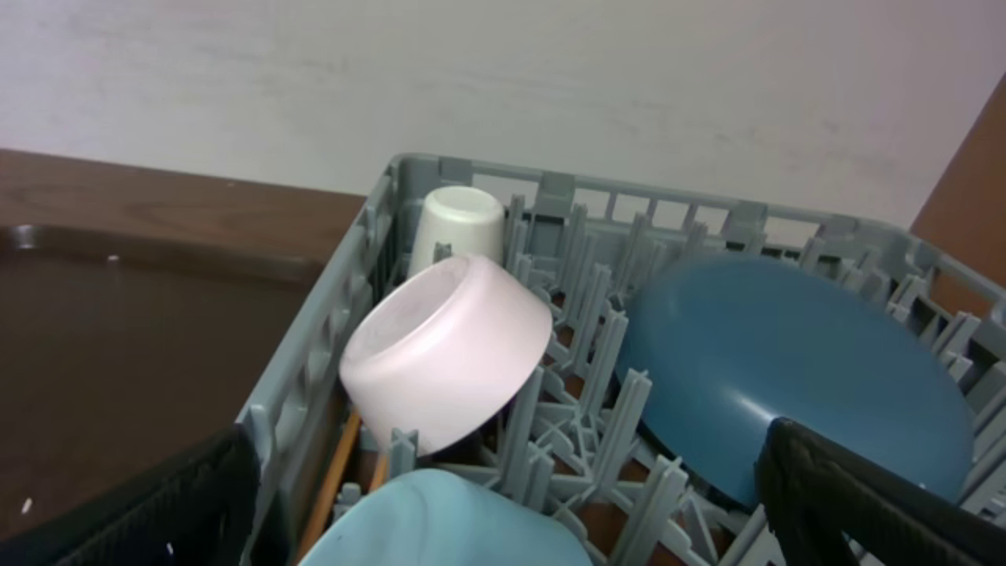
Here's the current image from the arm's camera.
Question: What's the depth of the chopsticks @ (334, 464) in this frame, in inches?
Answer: 10.2 inches

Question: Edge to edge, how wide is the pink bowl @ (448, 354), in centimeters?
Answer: 10.3 centimeters

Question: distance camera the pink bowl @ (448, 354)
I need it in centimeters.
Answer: 22.5 centimeters

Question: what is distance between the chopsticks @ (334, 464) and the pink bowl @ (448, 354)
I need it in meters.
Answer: 0.094 meters

